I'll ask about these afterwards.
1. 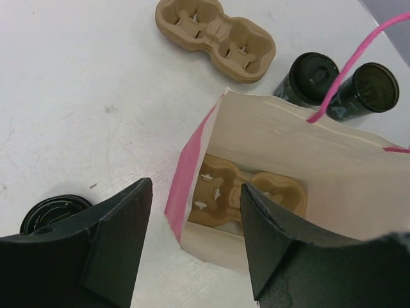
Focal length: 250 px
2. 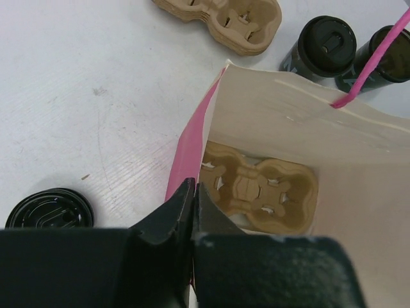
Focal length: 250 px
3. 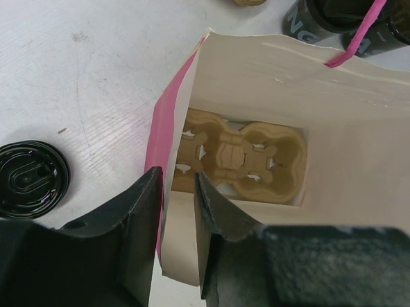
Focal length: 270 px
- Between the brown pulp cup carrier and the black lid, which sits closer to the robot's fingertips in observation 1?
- the black lid
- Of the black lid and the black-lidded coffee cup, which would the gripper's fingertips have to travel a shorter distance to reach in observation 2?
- the black lid
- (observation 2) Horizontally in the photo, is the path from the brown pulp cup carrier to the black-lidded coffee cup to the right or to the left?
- right
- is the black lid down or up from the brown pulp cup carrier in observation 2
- down
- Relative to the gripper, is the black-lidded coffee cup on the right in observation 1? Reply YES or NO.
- YES
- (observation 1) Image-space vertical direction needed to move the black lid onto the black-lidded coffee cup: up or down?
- up
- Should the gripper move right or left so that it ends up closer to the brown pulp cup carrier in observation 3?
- right
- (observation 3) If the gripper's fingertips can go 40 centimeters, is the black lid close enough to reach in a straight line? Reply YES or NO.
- YES
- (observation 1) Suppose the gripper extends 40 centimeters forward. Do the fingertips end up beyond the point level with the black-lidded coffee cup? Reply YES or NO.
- YES
